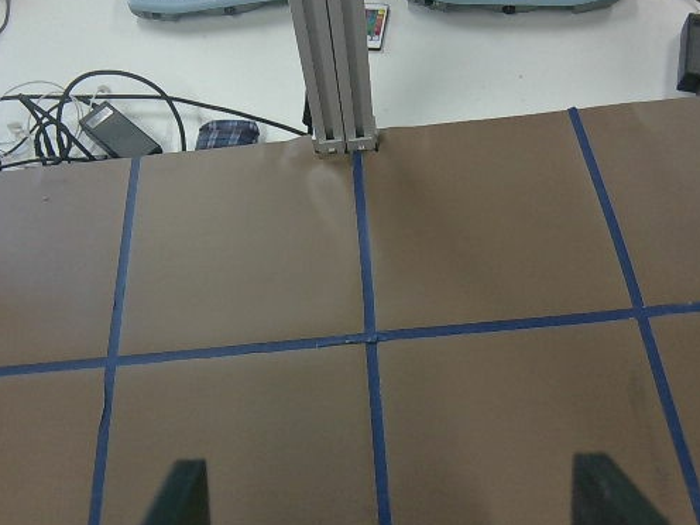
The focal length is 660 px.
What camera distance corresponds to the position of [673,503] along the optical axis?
0.522 metres

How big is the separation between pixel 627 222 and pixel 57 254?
1.889ft

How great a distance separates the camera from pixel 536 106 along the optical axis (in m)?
0.803

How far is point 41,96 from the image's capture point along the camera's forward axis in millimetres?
861

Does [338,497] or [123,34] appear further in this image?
[123,34]

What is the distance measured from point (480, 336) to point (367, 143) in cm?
23.4

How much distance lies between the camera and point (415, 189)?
677 mm

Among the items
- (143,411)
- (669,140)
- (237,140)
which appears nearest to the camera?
(143,411)

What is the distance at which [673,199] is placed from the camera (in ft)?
2.123

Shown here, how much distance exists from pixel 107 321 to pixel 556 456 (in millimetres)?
427

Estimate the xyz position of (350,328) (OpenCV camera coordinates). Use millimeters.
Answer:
(1, 61, 613)

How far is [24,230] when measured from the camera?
0.696 metres

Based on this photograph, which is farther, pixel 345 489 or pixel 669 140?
pixel 669 140

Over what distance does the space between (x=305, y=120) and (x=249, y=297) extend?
25.5 cm

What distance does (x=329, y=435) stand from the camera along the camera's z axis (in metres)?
0.570

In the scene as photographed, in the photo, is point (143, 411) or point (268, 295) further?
point (268, 295)

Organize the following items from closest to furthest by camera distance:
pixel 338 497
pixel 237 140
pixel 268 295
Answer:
pixel 338 497
pixel 268 295
pixel 237 140

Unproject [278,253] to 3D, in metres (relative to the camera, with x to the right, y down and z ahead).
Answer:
(-0.071, -0.009, 0.656)

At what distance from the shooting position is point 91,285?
65.8 cm

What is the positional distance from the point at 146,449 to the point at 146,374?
6.8cm

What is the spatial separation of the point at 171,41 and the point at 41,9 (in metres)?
0.230

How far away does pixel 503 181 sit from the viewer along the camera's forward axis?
2.210 feet

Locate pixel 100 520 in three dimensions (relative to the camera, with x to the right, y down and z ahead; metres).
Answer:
(-0.208, 0.215, 0.552)
